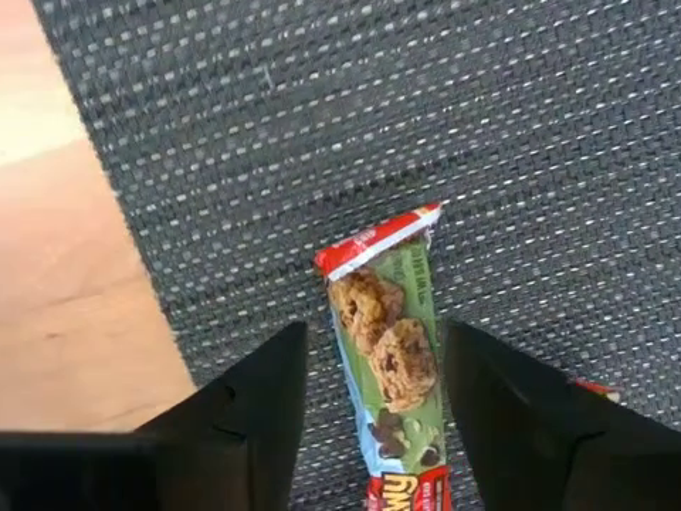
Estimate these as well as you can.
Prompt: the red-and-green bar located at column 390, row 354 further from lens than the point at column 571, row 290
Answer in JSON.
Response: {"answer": false}

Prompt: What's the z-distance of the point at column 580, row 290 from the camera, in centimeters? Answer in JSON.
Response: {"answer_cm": 16}

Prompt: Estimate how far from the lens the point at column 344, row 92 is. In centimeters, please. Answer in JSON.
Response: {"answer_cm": 14}

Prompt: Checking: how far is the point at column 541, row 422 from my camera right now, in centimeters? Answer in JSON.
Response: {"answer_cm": 6}

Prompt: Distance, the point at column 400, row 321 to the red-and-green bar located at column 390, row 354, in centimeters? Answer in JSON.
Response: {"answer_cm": 1}

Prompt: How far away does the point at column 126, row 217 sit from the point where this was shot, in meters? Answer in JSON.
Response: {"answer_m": 0.15}

